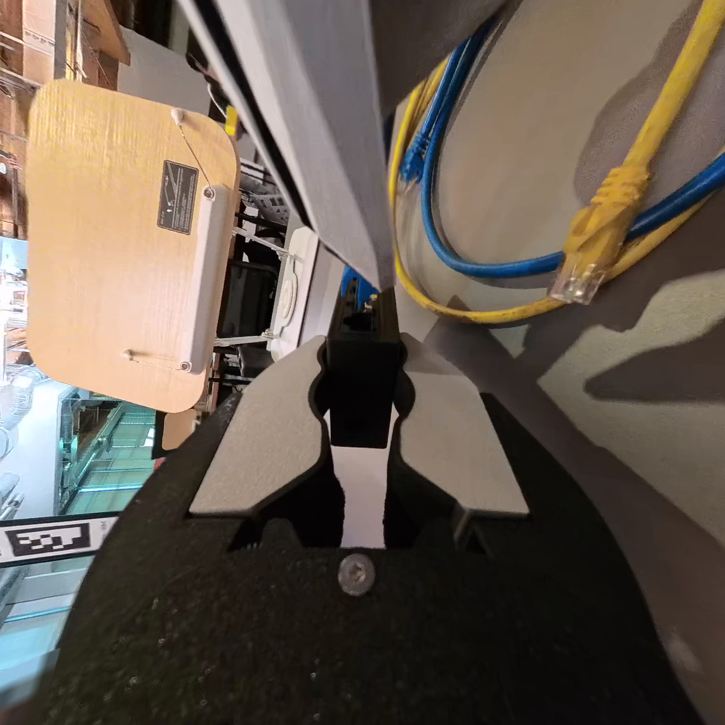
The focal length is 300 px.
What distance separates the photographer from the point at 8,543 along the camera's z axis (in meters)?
0.74

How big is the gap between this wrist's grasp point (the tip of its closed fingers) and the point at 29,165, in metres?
0.47

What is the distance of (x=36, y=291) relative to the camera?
0.37m

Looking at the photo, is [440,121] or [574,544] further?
[440,121]

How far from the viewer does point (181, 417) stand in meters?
2.52

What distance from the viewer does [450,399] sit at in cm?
9.1

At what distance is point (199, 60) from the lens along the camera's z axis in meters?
2.52

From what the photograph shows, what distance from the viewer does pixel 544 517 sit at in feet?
0.20

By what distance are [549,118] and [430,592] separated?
0.592 ft

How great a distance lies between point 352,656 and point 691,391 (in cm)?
10.8

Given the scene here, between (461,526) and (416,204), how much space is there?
0.21 m

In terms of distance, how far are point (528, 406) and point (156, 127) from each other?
44.0cm

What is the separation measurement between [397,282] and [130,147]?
0.34m

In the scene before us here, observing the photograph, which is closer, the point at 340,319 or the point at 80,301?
the point at 340,319

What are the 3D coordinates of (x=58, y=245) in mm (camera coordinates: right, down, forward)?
(-357, -138, 358)

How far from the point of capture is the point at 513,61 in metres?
0.15

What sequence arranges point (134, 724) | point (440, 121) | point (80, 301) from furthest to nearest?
point (80, 301) > point (440, 121) > point (134, 724)

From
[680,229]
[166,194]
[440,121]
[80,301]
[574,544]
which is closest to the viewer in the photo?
[574,544]

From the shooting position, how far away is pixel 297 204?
9.4 centimetres

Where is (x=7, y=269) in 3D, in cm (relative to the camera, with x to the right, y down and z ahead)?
(-368.1, -96.5, 315.3)

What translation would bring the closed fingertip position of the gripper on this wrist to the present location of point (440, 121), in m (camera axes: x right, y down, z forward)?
(0.050, -0.140, 0.047)

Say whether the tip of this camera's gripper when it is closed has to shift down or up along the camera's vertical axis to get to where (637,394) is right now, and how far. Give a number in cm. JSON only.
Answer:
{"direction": "down", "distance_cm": 2.0}

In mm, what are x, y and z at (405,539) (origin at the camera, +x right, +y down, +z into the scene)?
(25, 104, 179)

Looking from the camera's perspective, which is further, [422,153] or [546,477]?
[422,153]

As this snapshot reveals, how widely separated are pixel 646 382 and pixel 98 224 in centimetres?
49.5

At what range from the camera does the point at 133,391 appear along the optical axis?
1.277 ft

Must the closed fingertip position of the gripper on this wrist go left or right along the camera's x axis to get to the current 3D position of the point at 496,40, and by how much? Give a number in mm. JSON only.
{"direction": "right", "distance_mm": 74}
